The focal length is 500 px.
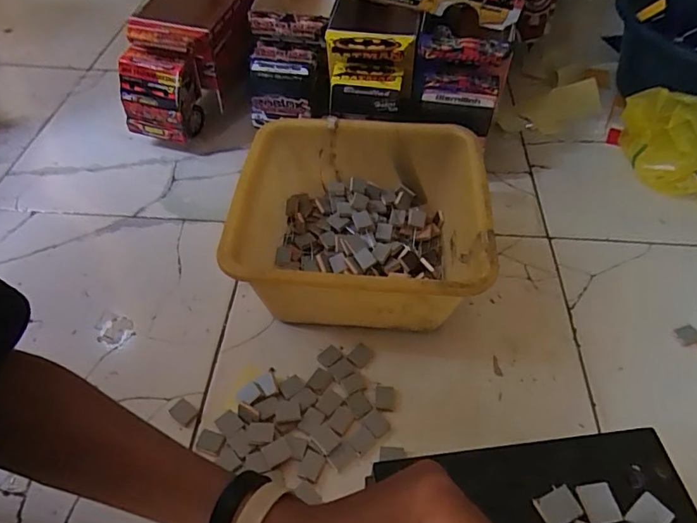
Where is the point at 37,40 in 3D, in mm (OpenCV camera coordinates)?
(-842, -597, 1362)

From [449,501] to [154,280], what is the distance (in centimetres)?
48.5

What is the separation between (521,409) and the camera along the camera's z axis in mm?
503

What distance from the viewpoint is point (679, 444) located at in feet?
1.58

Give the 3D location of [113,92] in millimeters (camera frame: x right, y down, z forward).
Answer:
(-380, -272, 810)

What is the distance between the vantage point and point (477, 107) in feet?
2.19

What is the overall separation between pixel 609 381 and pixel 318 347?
1.023 ft

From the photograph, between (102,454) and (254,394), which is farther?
(254,394)

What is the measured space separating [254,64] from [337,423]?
0.52 meters

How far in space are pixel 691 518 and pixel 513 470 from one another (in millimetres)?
110

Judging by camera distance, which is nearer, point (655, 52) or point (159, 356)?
point (159, 356)

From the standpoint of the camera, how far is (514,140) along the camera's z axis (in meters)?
0.80

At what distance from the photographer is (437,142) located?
63.0cm

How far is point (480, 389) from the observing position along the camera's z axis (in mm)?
517

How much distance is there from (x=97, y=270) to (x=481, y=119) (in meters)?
0.53

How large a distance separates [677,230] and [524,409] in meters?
0.36

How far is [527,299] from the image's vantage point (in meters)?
0.60

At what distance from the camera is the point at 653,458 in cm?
34.2

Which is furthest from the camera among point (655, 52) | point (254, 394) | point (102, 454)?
point (655, 52)

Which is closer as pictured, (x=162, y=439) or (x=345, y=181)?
(x=162, y=439)

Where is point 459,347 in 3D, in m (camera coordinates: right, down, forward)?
(0.123, 0.095, 0.552)

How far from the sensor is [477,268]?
0.48 m

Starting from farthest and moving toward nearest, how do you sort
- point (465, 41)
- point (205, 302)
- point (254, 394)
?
1. point (465, 41)
2. point (205, 302)
3. point (254, 394)
